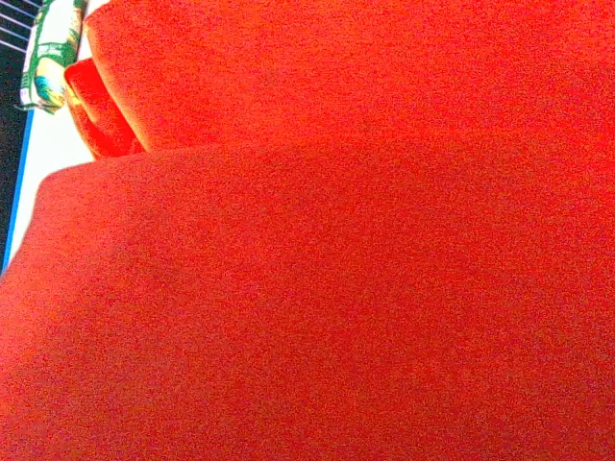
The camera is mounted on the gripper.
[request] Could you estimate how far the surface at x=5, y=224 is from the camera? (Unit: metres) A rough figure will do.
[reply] 0.56
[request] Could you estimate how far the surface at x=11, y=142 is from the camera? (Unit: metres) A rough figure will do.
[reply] 0.57
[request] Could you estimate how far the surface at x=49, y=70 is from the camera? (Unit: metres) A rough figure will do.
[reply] 0.44
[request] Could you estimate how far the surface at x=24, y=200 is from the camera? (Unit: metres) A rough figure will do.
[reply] 0.52
